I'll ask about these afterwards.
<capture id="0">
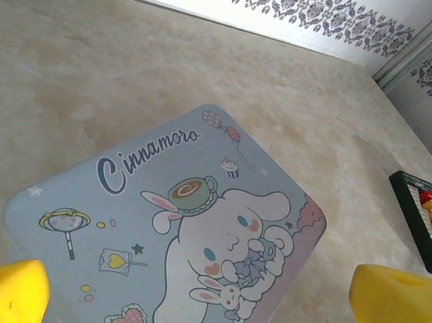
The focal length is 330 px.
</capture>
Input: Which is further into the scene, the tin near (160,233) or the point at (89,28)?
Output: the point at (89,28)
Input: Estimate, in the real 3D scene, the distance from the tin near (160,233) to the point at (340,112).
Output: about 18 inches
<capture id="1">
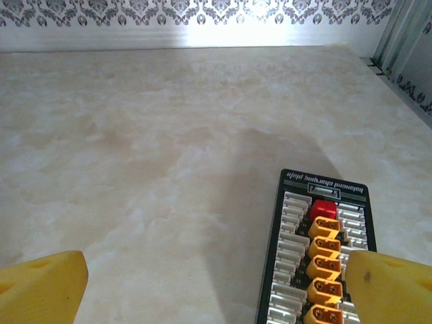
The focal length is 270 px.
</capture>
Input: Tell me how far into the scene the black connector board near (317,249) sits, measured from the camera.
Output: about 6 inches
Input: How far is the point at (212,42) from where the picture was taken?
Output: about 17 inches
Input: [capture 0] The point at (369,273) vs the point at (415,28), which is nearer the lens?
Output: the point at (369,273)
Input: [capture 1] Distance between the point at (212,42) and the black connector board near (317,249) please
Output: about 15 inches
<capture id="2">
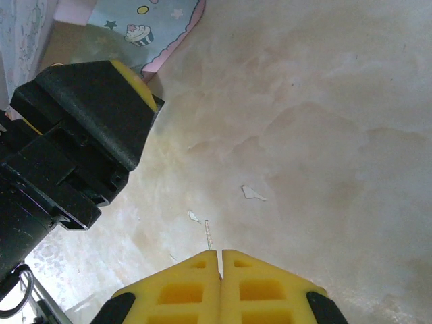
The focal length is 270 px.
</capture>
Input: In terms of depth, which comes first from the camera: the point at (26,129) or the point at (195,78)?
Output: the point at (26,129)
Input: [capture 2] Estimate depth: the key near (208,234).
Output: about 7 inches
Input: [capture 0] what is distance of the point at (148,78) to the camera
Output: about 14 inches
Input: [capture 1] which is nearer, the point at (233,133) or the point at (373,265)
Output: the point at (373,265)
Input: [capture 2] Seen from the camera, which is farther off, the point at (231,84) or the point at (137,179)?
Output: the point at (137,179)
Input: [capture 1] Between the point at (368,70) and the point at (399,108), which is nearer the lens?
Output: the point at (399,108)
